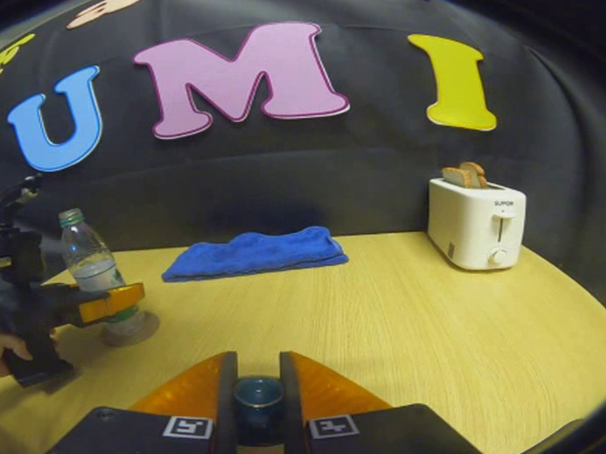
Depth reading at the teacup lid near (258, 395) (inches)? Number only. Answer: 3.7
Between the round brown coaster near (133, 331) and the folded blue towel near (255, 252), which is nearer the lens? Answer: round brown coaster
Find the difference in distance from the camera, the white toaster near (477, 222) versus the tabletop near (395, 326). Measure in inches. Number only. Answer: 2.4
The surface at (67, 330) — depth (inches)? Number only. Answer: 12.4
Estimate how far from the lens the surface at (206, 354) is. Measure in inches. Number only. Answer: 11.3
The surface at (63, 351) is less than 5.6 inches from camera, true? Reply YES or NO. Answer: NO.
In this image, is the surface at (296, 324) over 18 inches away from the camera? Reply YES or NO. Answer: NO.
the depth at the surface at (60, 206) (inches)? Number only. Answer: 21.2
